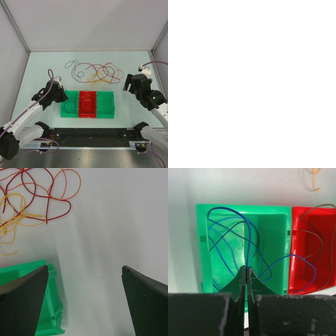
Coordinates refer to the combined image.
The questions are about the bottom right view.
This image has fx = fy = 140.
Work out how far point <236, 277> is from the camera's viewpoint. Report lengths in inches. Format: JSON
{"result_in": 4.4}
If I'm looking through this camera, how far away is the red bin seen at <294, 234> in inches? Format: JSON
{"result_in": 7.6}
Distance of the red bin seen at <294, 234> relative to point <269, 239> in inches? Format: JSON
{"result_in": 1.9}
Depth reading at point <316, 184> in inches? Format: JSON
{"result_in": 11.6}
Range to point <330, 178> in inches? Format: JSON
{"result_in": 12.1}
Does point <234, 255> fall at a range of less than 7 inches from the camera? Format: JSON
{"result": false}
